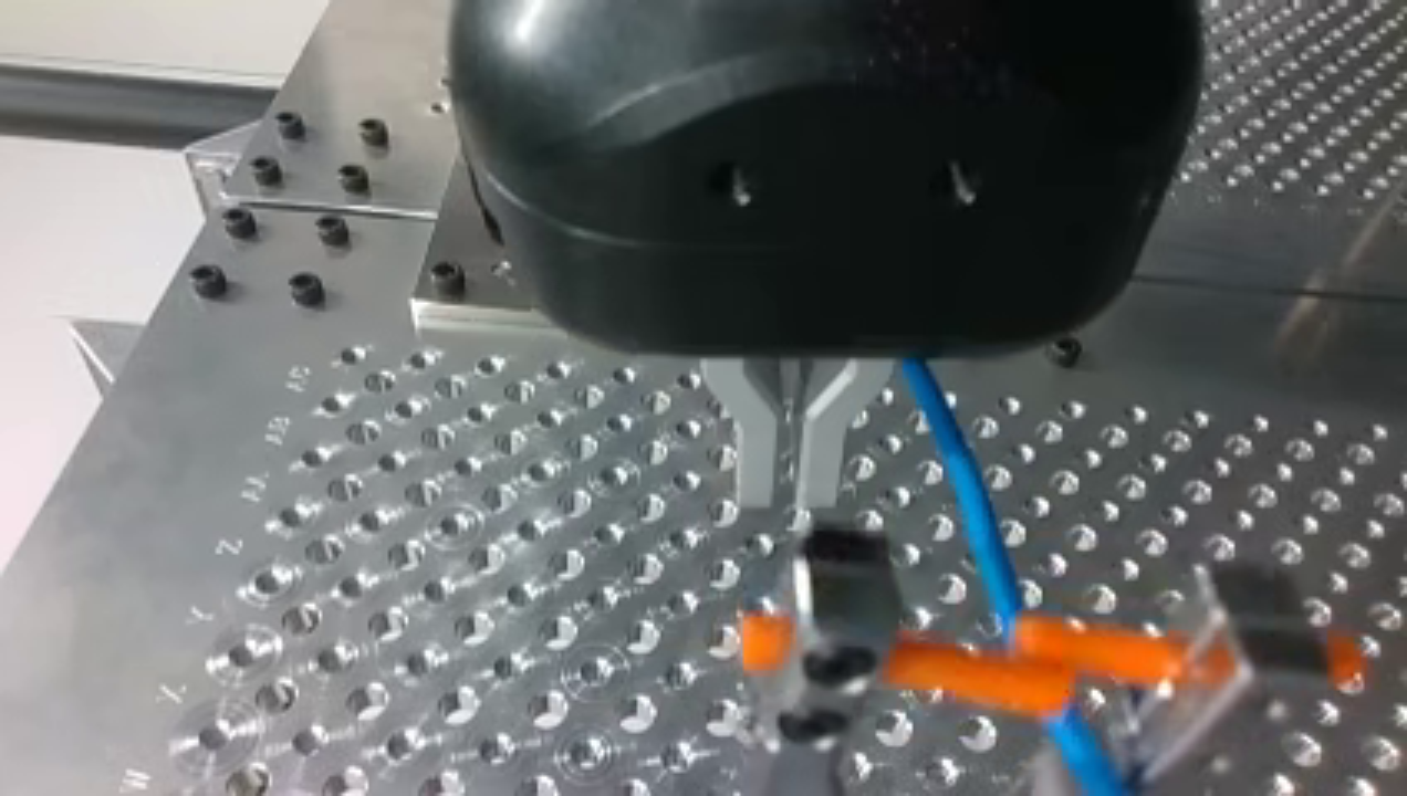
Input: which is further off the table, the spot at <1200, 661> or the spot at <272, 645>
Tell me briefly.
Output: Of the spot at <1200, 661> and the spot at <272, 645>, the spot at <1200, 661> is higher.
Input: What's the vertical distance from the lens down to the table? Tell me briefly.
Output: The camera is 216 mm above the table.
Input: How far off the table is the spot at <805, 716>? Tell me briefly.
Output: The spot at <805, 716> is 161 mm above the table.
